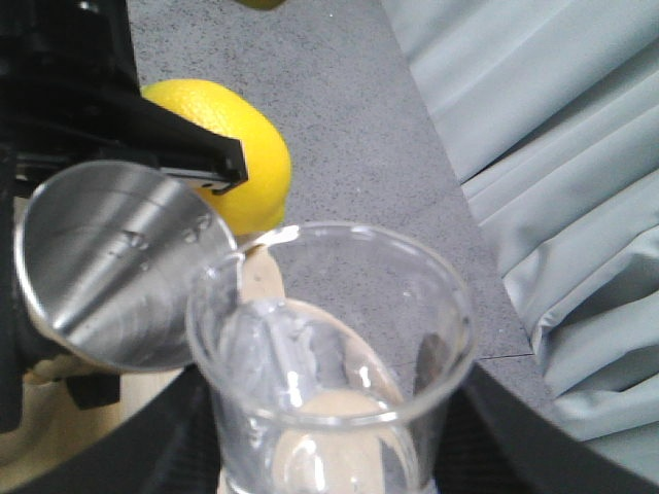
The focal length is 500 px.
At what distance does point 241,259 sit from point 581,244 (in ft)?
1.491

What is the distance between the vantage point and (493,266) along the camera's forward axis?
541 millimetres

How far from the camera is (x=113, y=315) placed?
10.9cm

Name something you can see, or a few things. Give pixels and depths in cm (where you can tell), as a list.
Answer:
- lemon (266,170): 23.7 cm
- glass beaker (330,359)

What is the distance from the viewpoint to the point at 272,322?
11.5cm

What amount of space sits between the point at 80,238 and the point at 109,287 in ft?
0.040

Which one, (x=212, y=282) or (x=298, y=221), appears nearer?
(x=212, y=282)

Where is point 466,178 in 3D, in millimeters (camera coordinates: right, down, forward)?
(158, -68, 595)

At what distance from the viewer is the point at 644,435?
1.476 ft

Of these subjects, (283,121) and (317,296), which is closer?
(317,296)

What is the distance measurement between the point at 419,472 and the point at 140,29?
0.344 metres

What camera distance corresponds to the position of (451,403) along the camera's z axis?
0.094 m

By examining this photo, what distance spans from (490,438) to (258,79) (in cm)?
38.3

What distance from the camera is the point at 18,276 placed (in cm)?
9.6

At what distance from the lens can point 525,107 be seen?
543 mm

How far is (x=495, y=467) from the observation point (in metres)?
0.073

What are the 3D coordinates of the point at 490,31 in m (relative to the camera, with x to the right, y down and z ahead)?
(0.186, -0.242, 0.599)

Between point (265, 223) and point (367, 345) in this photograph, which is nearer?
point (367, 345)
